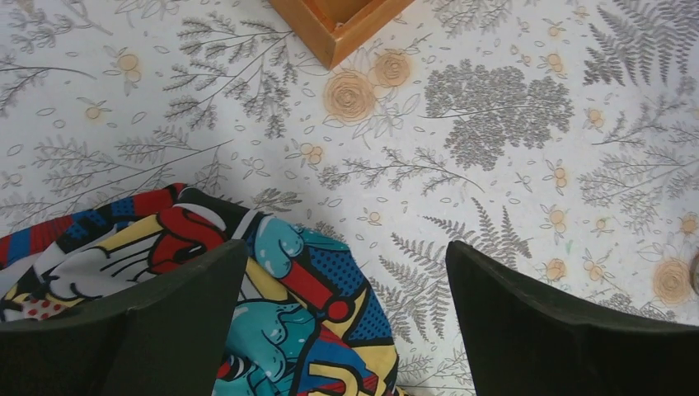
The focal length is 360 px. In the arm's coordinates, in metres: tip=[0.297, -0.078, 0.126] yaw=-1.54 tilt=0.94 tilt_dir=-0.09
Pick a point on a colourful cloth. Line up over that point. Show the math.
Colourful cloth: pixel (309, 341)
Going straight down, the gripper lands at: (332, 240)
Offset right in the picture ≈ -0.012 m
Offset up in the picture ≈ -0.058 m
Picture right, in the arm's axes = (cos(yaw), sin(yaw)) = (cos(-1.54), sin(-1.54)) = (0.031, -1.000)
Picture up, in the arm's axes = (-sin(yaw), cos(yaw)) = (1.000, 0.031)
Move = offset right · picture right + offset up · picture up = -0.012 · (0.031, -1.000) + (-0.058) · (1.000, 0.031) = (-0.058, 0.010) m
Goal = tip + move = (0.297, -0.078) + (-0.058, 0.010) = (0.239, -0.068) m
Length of the move = √((-0.058)² + 0.010²) = 0.059 m
Lined up already (within 0.02 m)? 0.059 ≥ 0.02, so no
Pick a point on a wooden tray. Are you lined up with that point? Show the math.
Wooden tray: pixel (324, 18)
Going straight down, the gripper lands at: (332, 240)
Offset right in the picture ≈ -0.005 m
Offset up in the picture ≈ 0.136 m
Picture right, in the arm's axes = (cos(yaw), sin(yaw)) = (cos(-1.54), sin(-1.54)) = (0.031, -1.000)
Picture up, in the arm's axes = (-sin(yaw), cos(yaw)) = (1.000, 0.031)
Move = offset right · picture right + offset up · picture up = -0.005 · (0.031, -1.000) + 0.136 · (1.000, 0.031) = (0.136, 0.009) m
Goal = tip + move = (0.297, -0.078) + (0.136, 0.009) = (0.433, -0.069) m
Length of the move = √(0.136² + 0.009²) = 0.136 m
Lined up (within 0.02 m)? 0.136 ≥ 0.02, so no
